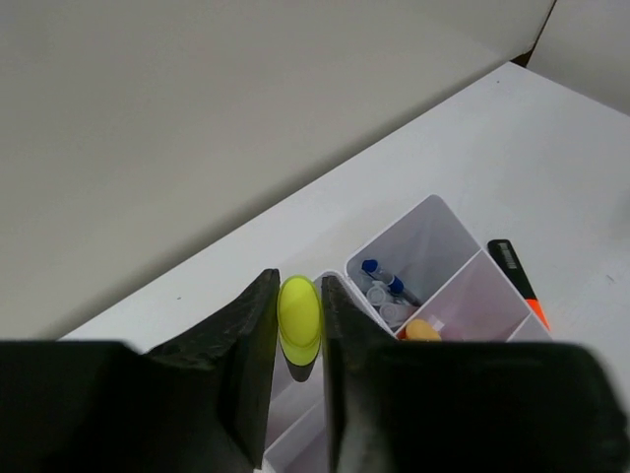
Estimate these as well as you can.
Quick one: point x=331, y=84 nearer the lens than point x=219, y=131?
No

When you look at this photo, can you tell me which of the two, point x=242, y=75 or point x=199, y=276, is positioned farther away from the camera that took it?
Point x=199, y=276

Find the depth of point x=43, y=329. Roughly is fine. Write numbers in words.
Thirty-three centimetres

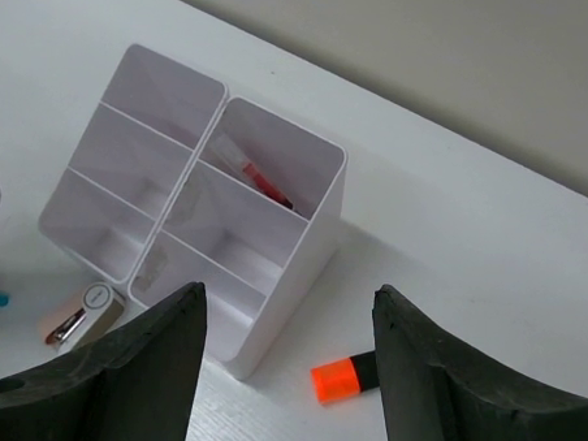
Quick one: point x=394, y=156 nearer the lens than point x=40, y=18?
Yes

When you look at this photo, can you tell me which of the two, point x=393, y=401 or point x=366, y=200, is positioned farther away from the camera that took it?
Point x=366, y=200

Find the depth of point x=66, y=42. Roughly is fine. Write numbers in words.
Fifty-eight centimetres

